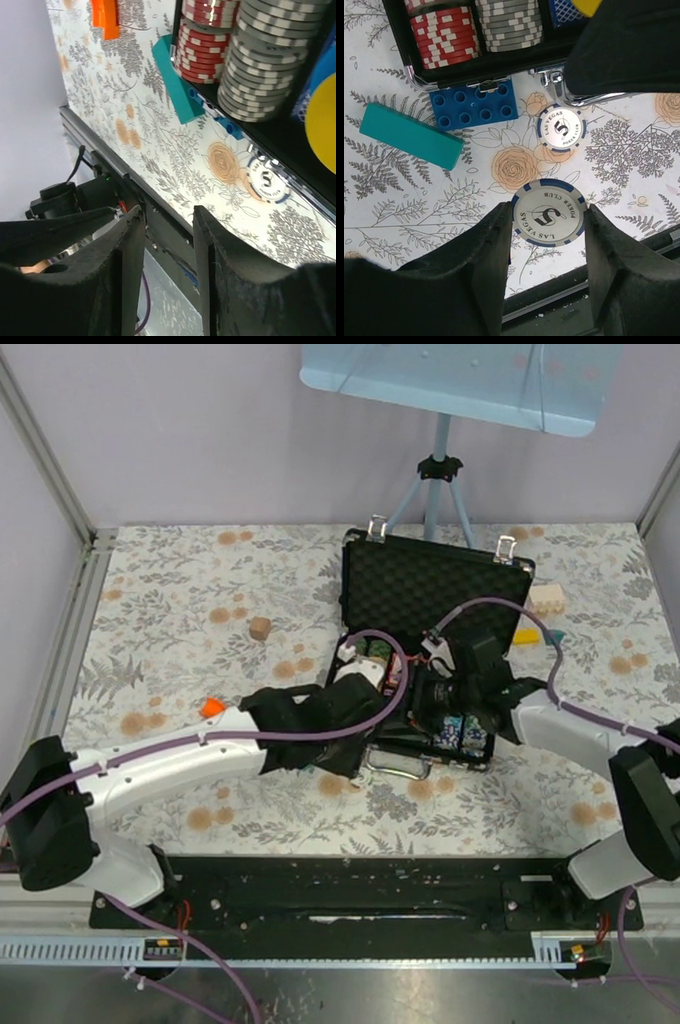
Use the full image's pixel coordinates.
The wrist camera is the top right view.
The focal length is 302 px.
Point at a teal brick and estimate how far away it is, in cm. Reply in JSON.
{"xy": [410, 135], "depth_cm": 23.1}
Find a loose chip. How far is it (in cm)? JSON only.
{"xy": [561, 128], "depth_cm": 24.6}
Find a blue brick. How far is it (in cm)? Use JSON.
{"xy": [474, 103], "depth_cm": 22.9}
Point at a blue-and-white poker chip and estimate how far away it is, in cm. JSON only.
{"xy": [547, 213], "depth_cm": 15.0}
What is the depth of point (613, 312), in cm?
7.2
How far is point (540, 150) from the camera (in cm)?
25.3
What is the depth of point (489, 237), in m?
0.097
